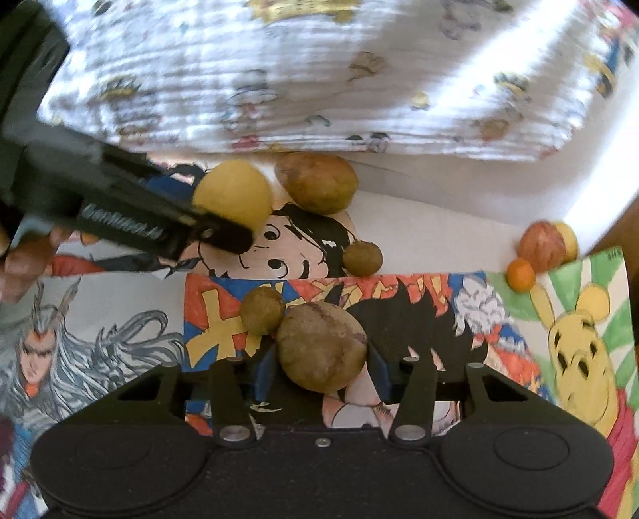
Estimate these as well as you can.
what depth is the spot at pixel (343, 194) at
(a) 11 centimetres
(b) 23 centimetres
(b)
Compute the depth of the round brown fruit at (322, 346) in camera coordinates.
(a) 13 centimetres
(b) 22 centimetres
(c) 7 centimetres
(a)
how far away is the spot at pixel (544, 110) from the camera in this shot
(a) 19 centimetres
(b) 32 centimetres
(a)
